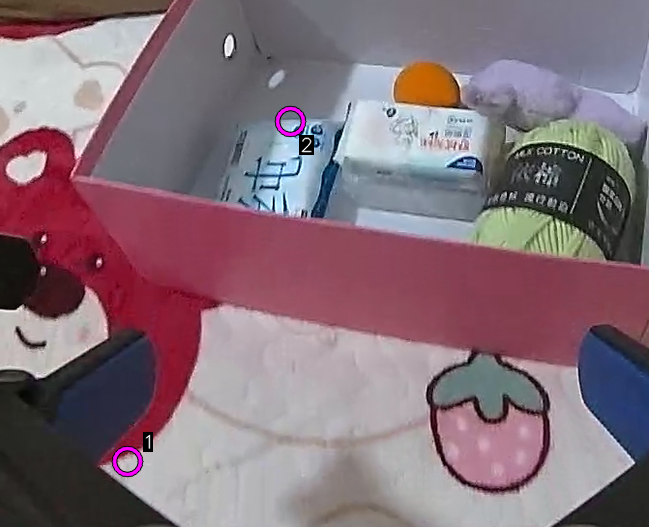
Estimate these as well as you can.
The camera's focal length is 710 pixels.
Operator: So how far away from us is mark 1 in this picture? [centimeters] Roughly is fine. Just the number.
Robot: 37
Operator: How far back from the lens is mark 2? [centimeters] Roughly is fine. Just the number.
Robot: 45
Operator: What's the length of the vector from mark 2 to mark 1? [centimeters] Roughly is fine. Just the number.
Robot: 23
